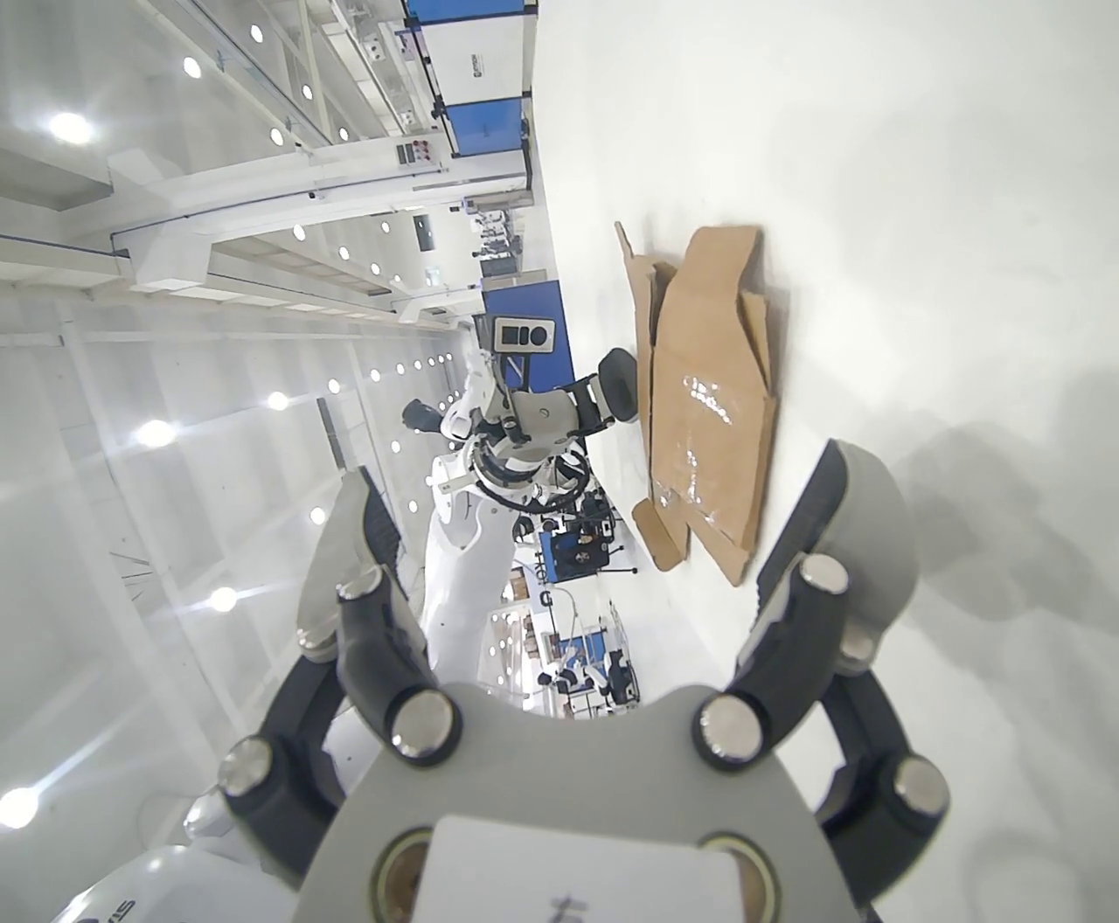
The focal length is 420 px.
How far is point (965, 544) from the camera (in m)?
0.099
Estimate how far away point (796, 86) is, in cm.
12.4
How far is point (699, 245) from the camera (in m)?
0.189
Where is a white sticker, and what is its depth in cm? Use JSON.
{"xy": [495, 873], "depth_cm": 4.4}
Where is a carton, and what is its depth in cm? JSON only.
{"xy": [705, 373], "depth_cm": 19.6}
